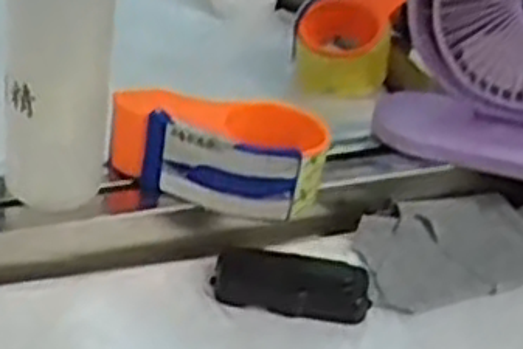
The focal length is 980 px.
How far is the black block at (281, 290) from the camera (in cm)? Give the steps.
Endpoints: (210, 278), (371, 302)
True size ≈ 11.6 cm
Apparent size = √((371 − 210)² + (302 − 278)²) = 163 px
Distance = focal length × true size ÷ apparent size = 980 × 11.6 ÷ 163 = 69.7 cm
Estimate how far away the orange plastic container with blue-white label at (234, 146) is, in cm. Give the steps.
Endpoints: (109, 142), (324, 166)
True size ≈ 15.8 cm
Apparent size = √((324 − 109)² + (166 − 142)²) = 216 px
Distance = focal length × true size ÷ apparent size = 980 × 15.8 ÷ 216 = 71.7 cm
